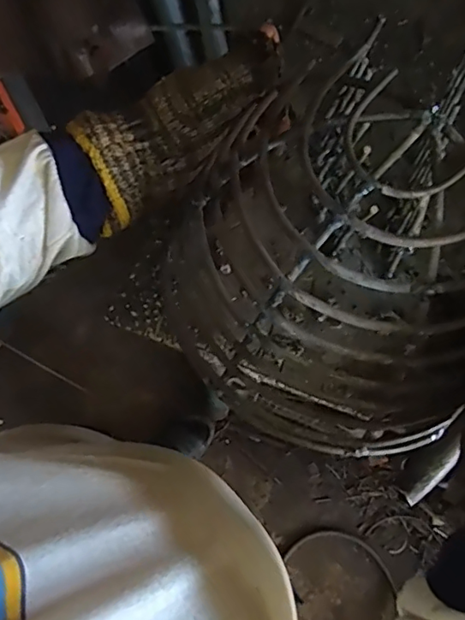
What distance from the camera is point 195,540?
0.28 meters

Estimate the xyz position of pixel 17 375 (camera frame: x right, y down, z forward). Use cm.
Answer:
(-52.1, 16.0, 134.0)

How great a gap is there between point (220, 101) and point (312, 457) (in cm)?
104.2

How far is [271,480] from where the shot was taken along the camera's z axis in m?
1.24

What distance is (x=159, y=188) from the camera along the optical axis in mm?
354

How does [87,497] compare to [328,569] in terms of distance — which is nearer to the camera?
[87,497]

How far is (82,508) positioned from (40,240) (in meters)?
0.17

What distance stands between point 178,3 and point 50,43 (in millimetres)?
325

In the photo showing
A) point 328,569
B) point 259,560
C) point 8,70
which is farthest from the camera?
point 328,569

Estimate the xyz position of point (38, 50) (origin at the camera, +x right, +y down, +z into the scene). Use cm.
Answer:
(-37.2, -49.9, 105.0)

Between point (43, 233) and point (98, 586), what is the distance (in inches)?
8.03

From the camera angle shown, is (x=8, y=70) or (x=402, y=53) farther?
(x=8, y=70)

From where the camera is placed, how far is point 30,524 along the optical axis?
0.731ft

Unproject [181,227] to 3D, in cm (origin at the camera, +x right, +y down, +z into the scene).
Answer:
(-3.4, -5.6, 36.6)

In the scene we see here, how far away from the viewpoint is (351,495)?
47.86 inches

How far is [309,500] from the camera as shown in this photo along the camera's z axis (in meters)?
1.23

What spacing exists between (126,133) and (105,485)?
203 mm

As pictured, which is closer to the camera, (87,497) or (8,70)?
(87,497)

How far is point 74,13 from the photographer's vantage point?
101.4 cm

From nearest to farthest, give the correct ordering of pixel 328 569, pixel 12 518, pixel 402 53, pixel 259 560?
pixel 12 518 → pixel 259 560 → pixel 402 53 → pixel 328 569

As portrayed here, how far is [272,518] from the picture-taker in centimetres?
122.5

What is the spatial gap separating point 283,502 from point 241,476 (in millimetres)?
110

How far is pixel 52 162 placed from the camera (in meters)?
0.33
